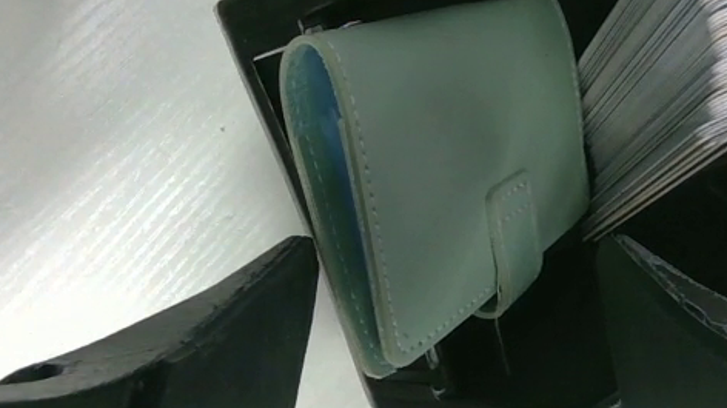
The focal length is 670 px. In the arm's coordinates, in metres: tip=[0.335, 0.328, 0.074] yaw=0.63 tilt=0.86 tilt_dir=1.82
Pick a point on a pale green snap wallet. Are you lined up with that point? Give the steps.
Pale green snap wallet: pixel (430, 94)
Going straight down, the gripper lands at: (449, 245)
Error right in the picture ~ -0.004 m
Error up in the picture ~ 0.034 m
Picture right, in the arm's axes = (cos(yaw), sin(yaw)) = (cos(0.63), sin(0.63)) = (0.808, 0.589)
Picture up, in the arm's axes = (-sin(yaw), cos(yaw)) = (-0.589, 0.808)
Move = error right * picture right + error up * picture up = -0.004 * (0.808, 0.589) + 0.034 * (-0.589, 0.808) = (-0.023, 0.025) m
Goal = tip + move = (0.335, 0.328) + (-0.023, 0.025) = (0.312, 0.353) m
Length of the move = sqrt((-0.023)**2 + 0.025**2) = 0.034 m
Lined up (within 0.02 m)? 0.034 >= 0.02, so no
